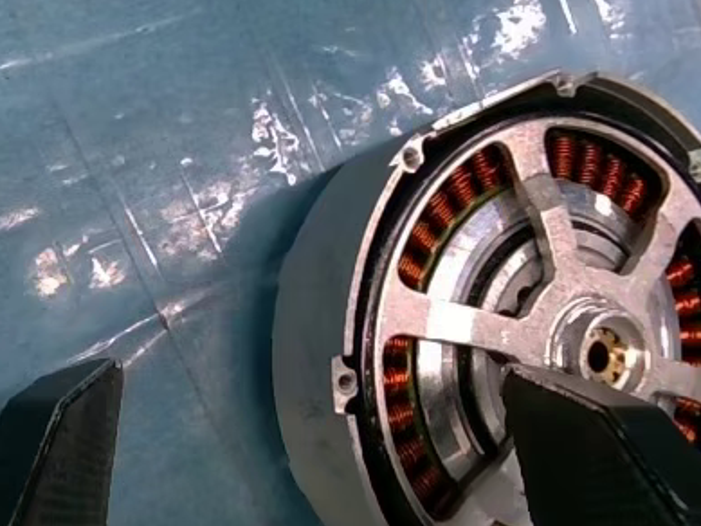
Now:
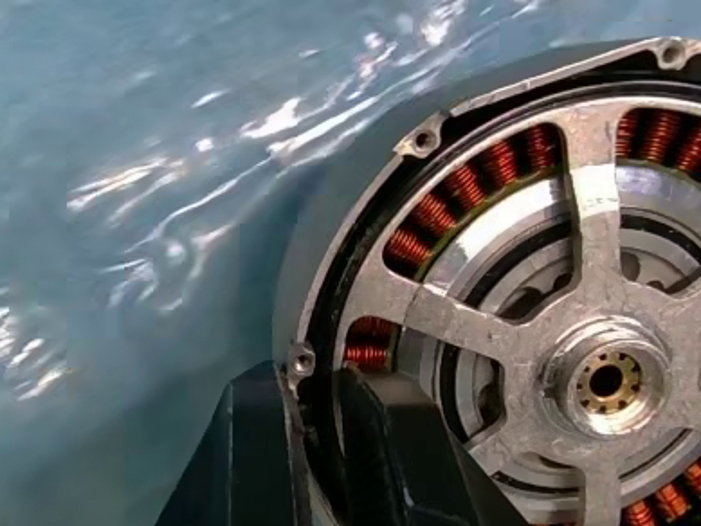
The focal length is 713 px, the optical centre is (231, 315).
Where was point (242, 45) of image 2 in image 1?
[118, 187]
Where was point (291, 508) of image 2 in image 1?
on the gripper
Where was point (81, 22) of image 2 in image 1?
out of view
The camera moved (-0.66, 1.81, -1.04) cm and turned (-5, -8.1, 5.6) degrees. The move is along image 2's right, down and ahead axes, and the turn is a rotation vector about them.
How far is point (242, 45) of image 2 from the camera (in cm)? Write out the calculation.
Match in image 1: (118, 187)
Lens distortion: small
With the camera's turn undone = (118, 187) rotated by (5, 8.1, -5.6) degrees = (203, 131)
Shift in y = 131 − 45 = 86 px
Pixels from centre = 131 − 315 = -184 px
Depth = (focal length × move down − pixels from centre × move ahead) / shift = (713 × 1.81 − (-184) × (-1.04)) / 86 = (1290.53 − 191.36) / 86 = 1099.17 / 86 = 12.8 cm
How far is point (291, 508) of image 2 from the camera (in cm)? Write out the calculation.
Match in image 1: it moves with the camera, so can't triangulate
Depth by eye ≈ 6.6 cm
